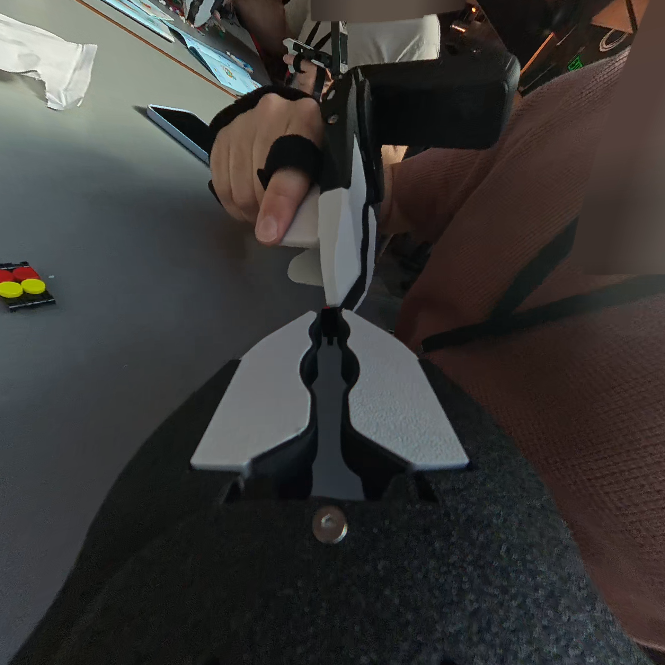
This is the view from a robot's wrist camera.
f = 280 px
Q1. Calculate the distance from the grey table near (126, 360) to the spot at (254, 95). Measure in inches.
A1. 7.1 inches

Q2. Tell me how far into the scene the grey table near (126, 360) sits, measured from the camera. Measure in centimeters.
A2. 14.6 centimeters

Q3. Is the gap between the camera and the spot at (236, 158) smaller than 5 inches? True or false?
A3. false

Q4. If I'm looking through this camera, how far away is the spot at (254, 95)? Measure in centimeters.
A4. 18.1 centimeters

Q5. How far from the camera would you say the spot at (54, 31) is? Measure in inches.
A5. 12.8 inches

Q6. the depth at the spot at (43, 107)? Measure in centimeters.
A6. 23.3 centimeters

